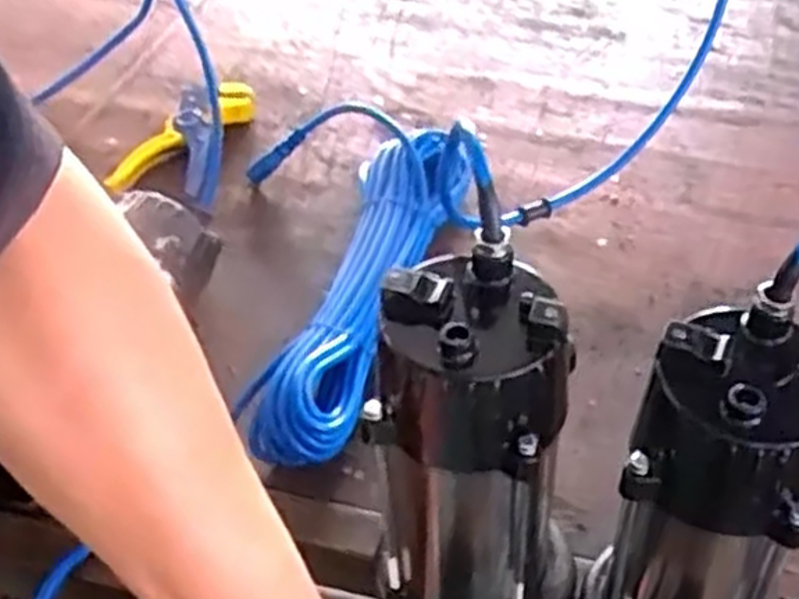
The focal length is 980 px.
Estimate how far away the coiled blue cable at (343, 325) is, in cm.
76.9
